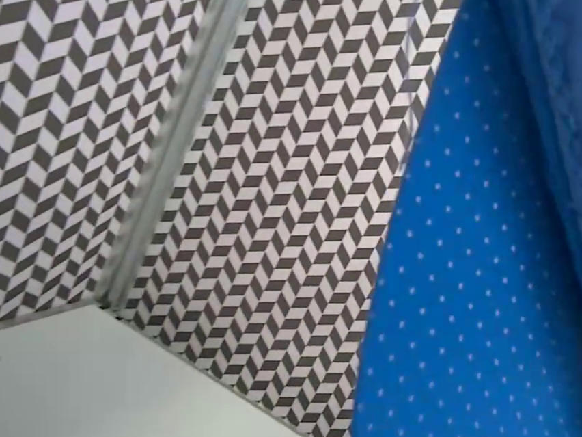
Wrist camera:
<question>The point at (100, 392) and the point at (197, 184): which is further from the camera?</question>
<answer>the point at (197, 184)</answer>
<question>Estimate how far from the lens the point at (88, 150) is.</question>
<answer>714 mm</answer>
<question>Say how much deeper the point at (238, 204) sits than the point at (380, 396).</question>
<answer>705 mm</answer>
<question>Which of the point at (338, 158) and the point at (46, 59) is at the greater distance from the camera?</question>
<answer>the point at (338, 158)</answer>
<question>Please determine how far apart the point at (238, 204) and the point at (88, 150) are.</question>
<answer>199 mm</answer>
